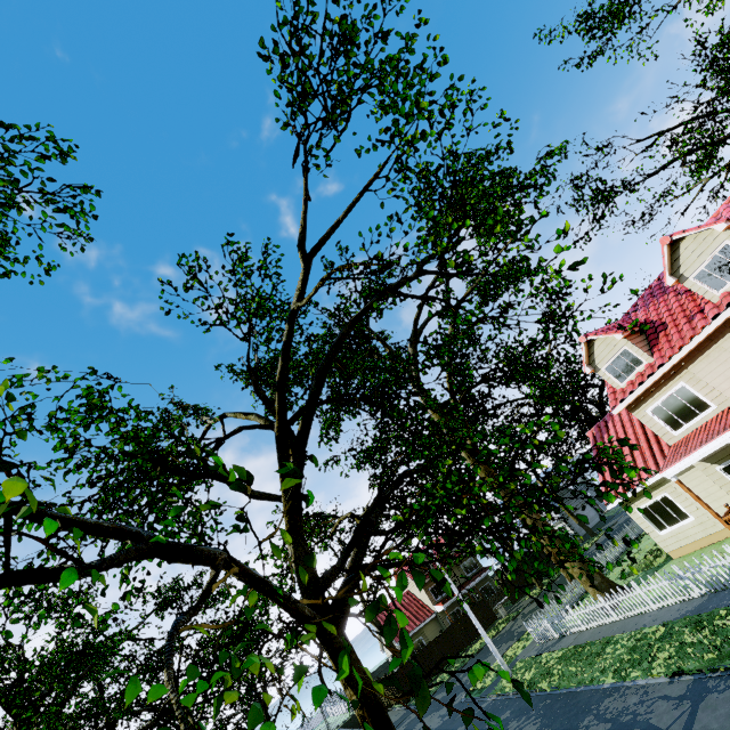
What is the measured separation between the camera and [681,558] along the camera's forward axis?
1689 centimetres

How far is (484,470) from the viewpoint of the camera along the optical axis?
2227cm

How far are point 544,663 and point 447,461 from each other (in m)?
19.9

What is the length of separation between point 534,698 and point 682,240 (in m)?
19.0

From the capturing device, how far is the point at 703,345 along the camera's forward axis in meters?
13.7

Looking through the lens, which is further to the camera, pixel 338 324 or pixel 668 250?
pixel 338 324

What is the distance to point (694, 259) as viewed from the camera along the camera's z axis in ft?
43.7

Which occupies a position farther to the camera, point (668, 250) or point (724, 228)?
point (668, 250)

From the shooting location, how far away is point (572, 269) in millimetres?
3711

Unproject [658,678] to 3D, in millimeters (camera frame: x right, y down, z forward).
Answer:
(8613, 9181, 10703)

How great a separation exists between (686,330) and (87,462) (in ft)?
61.5

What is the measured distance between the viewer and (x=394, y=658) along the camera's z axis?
1606 millimetres

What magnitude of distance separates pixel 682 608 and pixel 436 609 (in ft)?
105

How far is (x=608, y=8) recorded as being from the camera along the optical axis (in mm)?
22438

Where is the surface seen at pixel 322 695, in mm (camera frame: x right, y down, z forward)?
(-164, 1266, 1399)

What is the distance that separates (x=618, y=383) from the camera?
54.4ft

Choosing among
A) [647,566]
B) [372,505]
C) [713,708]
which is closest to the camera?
[372,505]

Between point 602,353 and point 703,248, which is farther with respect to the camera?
point 602,353

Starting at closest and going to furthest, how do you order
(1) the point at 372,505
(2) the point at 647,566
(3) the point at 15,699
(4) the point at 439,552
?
(4) the point at 439,552, (1) the point at 372,505, (3) the point at 15,699, (2) the point at 647,566

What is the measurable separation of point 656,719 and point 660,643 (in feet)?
12.0

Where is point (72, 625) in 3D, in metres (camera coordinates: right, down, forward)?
(-3.92, 3.49, 4.89)

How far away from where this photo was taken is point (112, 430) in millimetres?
5207

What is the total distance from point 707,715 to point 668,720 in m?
1.06
